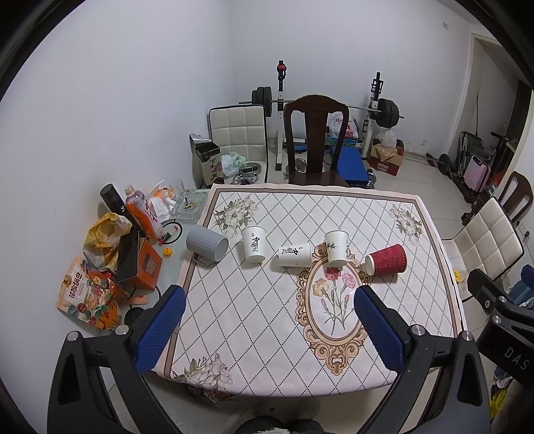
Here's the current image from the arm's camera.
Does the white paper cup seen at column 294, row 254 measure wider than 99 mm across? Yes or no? No
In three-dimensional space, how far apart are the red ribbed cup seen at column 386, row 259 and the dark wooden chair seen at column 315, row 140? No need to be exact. Around 975 mm, point to point.
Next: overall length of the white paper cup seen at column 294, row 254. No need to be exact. around 92 mm
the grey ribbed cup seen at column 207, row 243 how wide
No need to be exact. Best guess: 122 mm.
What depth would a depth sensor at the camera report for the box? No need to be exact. The depth is 521 mm.
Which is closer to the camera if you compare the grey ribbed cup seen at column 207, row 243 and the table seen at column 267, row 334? The closer one is the table.
